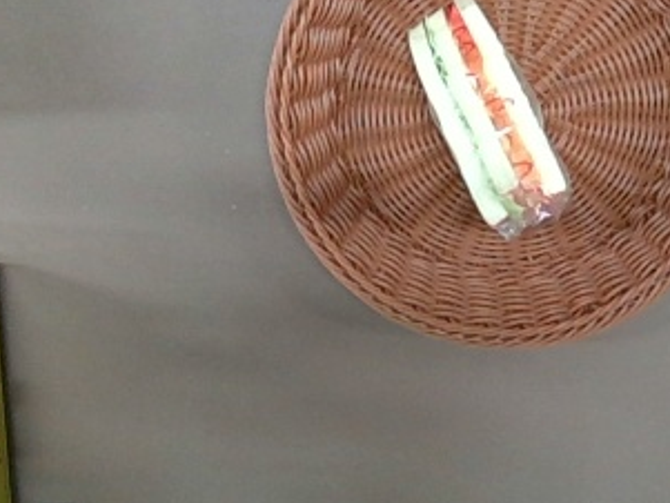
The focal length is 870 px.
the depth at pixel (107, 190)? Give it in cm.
Pixel (107, 190) sits about 61.1 centimeters away.
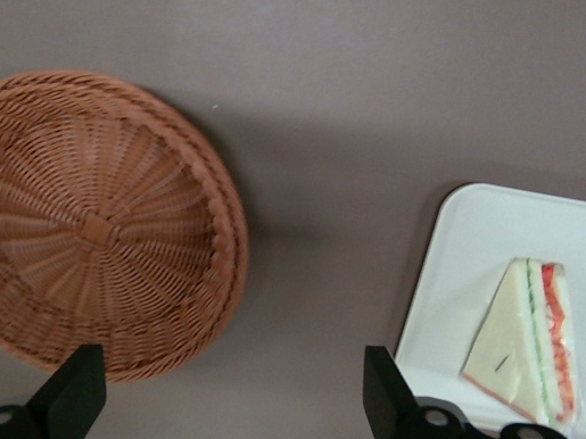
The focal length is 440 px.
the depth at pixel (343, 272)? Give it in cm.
Pixel (343, 272) sits about 44.8 centimeters away.
